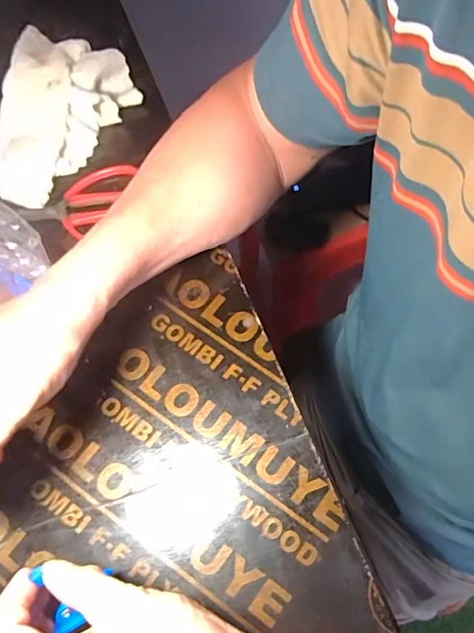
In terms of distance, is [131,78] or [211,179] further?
[131,78]

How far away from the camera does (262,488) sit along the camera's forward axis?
33.1 cm

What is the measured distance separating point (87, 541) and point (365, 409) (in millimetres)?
299

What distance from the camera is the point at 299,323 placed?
83.1 cm

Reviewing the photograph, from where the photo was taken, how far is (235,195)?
1.321ft

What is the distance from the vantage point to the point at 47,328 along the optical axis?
12.59 inches

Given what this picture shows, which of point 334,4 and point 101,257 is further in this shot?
point 101,257

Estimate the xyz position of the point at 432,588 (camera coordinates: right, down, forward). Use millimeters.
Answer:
(240, 336, 465)

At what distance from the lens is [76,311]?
1.083 feet

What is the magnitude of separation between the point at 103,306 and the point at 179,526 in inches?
6.84

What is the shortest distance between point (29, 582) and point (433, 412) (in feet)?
1.073

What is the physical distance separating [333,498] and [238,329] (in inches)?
6.49

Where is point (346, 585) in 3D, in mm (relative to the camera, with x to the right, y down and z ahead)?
(81, 200, 290)

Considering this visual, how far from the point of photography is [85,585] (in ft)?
0.879

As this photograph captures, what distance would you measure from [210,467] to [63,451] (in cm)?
12.1

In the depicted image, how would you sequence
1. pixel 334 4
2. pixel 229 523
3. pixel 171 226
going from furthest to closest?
pixel 171 226 > pixel 229 523 > pixel 334 4

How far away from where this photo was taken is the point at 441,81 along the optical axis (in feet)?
0.816

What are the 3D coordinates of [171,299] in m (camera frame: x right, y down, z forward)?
(-0.054, -0.009, 0.418)

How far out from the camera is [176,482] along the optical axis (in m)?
0.344

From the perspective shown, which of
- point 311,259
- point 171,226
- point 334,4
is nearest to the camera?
point 334,4

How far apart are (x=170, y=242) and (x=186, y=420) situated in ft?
0.468

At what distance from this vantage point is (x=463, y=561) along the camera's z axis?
44.9 centimetres

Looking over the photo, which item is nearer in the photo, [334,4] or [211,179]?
[334,4]
